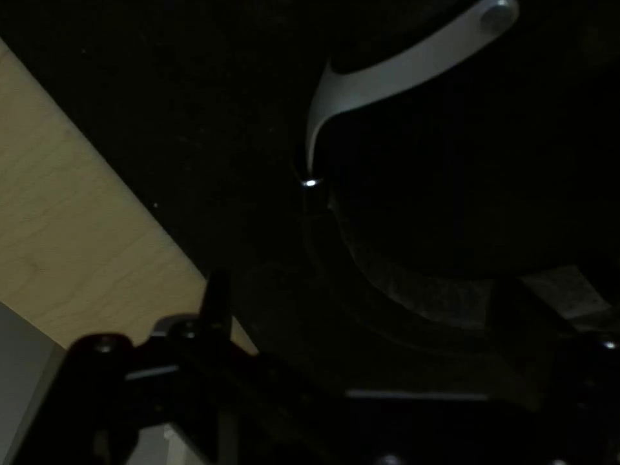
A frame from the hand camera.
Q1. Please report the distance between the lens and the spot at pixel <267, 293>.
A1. 28.5 cm.

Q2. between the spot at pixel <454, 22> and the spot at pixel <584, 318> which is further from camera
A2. The spot at pixel <584, 318>.

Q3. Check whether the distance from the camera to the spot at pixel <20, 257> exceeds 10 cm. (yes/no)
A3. Yes.

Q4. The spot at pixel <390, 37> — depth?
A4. 13.1 cm.

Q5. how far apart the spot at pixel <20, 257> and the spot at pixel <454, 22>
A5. 25.5 cm.

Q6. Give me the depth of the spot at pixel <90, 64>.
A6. 19.9 cm.

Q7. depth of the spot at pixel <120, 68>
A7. 20.2 cm.

